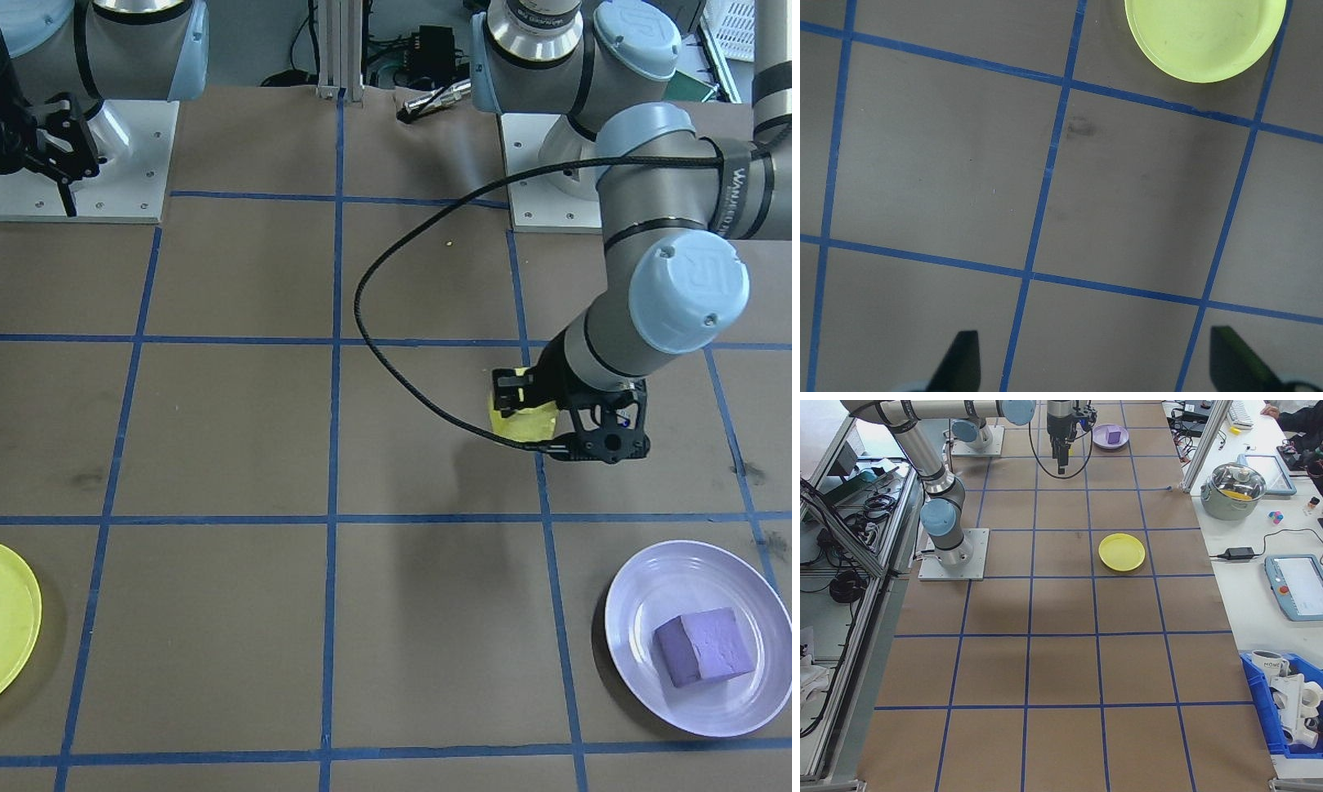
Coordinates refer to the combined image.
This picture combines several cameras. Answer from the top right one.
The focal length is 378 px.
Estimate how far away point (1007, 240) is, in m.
0.466
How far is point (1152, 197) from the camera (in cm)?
47.0
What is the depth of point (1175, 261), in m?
0.490
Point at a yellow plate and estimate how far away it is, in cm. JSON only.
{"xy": [1204, 37], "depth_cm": 43.4}
